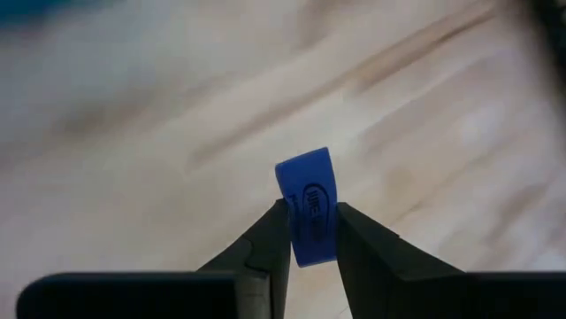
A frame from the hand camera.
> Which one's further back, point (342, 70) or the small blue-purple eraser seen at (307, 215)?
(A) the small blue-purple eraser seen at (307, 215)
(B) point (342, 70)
B
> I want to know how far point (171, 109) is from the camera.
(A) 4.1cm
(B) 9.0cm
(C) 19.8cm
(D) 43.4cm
C
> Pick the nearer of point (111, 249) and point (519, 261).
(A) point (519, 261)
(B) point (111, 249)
B
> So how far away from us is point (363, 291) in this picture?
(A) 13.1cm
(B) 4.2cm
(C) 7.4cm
C
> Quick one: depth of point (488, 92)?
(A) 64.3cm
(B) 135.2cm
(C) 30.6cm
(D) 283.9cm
C
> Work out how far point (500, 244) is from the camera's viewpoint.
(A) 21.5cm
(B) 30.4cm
B
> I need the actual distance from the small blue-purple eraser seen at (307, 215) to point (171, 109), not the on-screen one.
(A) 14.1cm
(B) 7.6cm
A
